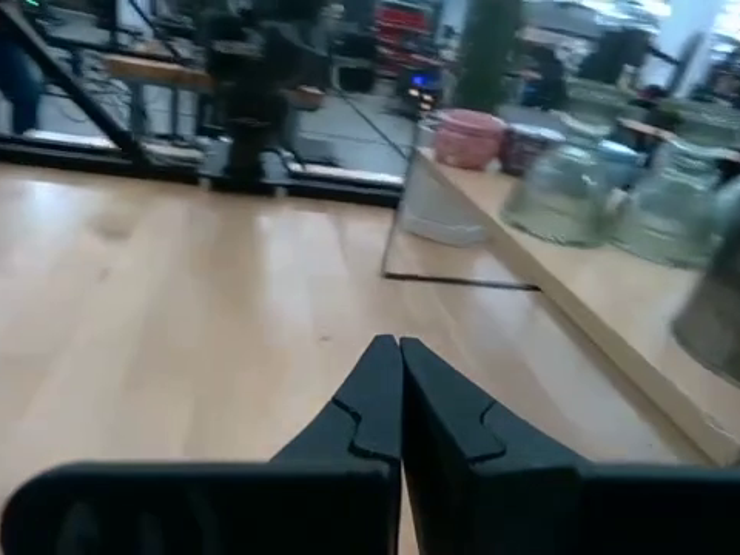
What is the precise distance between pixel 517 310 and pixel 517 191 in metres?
0.24

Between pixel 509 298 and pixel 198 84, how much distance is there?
1.60 meters

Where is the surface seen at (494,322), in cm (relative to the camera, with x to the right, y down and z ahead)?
(12.5, 4.6, 51.0)

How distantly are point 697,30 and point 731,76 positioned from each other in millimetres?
462

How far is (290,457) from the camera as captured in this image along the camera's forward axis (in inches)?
2.32

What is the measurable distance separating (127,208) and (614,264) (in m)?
0.53

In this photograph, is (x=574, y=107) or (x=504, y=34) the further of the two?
(x=504, y=34)

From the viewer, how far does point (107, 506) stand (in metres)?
0.03

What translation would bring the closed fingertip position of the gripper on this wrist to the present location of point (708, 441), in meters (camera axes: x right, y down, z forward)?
(0.108, 0.037, 0.062)

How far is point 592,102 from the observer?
29.7cm

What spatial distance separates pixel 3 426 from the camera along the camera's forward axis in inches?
11.03

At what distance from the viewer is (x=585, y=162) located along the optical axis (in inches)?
12.25

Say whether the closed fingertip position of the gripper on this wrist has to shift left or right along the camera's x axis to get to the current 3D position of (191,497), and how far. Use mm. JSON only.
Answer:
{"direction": "left", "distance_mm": 18}

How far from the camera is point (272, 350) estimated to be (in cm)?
39.6

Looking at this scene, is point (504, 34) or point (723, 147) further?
point (504, 34)

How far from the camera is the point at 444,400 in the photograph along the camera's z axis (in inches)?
2.96

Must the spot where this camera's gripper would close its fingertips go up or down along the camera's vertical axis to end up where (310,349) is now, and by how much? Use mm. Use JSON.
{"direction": "down", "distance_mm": 41}

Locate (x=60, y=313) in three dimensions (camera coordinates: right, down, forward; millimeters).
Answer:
(-245, 29, 384)

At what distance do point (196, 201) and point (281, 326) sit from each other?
0.31 meters

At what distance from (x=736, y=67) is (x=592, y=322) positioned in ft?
14.13

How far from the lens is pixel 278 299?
46.9 centimetres

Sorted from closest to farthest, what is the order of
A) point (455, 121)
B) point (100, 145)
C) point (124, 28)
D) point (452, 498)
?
point (452, 498)
point (455, 121)
point (100, 145)
point (124, 28)

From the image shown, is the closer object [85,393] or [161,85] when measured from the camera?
[85,393]

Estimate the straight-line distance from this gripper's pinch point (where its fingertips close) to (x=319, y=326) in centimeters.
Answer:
33.7

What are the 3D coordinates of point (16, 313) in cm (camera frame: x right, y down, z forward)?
(-27.4, 2.8, 37.3)

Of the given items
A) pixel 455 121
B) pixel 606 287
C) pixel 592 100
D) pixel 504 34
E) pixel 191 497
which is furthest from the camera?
pixel 504 34

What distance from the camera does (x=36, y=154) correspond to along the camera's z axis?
0.65 metres
